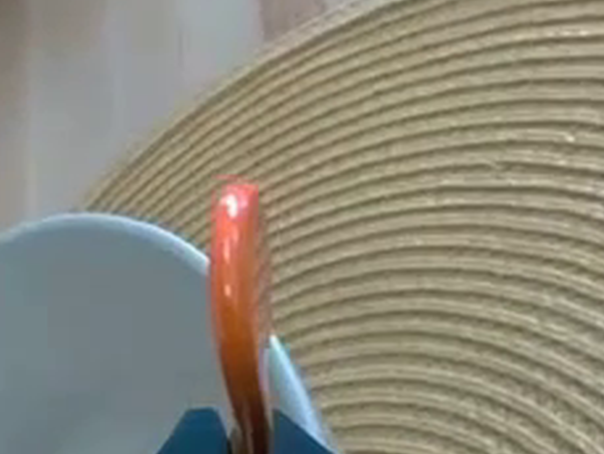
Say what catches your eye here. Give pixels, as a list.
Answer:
- orange utensil [233, 291]

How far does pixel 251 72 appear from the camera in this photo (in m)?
0.26

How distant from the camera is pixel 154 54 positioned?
303 millimetres

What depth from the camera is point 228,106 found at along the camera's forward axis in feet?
0.87

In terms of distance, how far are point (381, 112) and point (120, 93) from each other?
11.5 cm

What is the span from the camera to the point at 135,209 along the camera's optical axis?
0.27m

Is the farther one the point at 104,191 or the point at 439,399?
the point at 104,191

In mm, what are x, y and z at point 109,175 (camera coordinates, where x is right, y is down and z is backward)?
(-65, -17, -286)

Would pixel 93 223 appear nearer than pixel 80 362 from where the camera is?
Yes

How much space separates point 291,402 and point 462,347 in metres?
0.07

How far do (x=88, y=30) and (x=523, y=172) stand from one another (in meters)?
0.20

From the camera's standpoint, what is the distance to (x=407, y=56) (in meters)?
0.23

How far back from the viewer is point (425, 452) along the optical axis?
0.18 meters

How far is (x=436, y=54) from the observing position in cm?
22.6

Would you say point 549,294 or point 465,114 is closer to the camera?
point 549,294

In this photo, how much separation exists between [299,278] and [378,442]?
50 millimetres

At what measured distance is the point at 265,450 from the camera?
8.9 centimetres

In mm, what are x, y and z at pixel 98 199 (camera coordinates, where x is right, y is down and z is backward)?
(-68, -9, -283)
